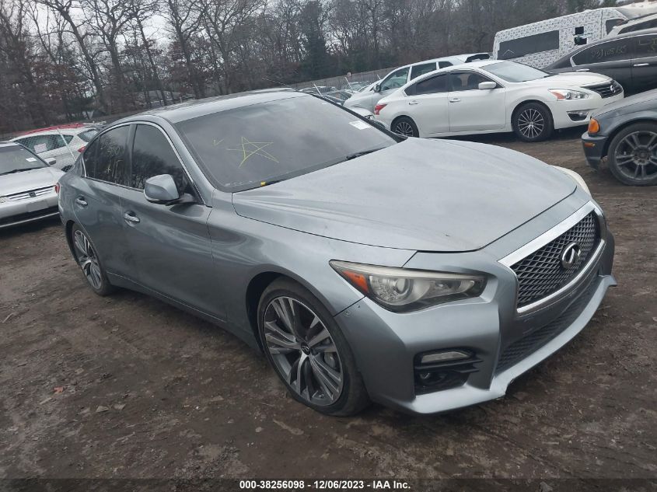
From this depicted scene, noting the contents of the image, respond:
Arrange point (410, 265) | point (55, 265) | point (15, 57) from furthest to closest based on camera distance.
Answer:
point (15, 57)
point (55, 265)
point (410, 265)

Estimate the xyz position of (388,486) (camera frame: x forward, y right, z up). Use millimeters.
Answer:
(2500, 265, -1066)

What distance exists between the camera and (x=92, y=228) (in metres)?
4.96

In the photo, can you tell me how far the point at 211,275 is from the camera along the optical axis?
3.48 m

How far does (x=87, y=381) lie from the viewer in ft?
13.0

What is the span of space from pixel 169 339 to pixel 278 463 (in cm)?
195

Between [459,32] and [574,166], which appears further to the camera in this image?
[459,32]

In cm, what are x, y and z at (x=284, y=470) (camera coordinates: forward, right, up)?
(270, -21, -107)

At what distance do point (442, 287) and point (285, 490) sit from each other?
46.1 inches

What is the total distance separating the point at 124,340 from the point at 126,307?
771 millimetres

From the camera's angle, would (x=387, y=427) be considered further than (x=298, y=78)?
No

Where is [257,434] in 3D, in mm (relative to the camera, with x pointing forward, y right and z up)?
(3027, -379, -1008)

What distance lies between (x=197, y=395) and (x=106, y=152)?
2.42 meters

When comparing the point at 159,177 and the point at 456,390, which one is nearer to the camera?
the point at 456,390

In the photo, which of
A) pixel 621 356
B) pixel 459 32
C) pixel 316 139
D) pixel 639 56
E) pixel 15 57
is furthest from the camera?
pixel 459 32

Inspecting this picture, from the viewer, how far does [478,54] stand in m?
16.4

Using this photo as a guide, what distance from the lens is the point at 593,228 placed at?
3.20m

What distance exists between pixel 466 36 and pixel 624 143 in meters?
43.0

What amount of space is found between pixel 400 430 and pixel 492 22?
48.4m

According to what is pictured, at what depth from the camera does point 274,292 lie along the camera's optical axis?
120 inches

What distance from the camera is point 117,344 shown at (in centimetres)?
448

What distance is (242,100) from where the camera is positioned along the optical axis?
14.3 feet

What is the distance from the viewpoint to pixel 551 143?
9719 mm
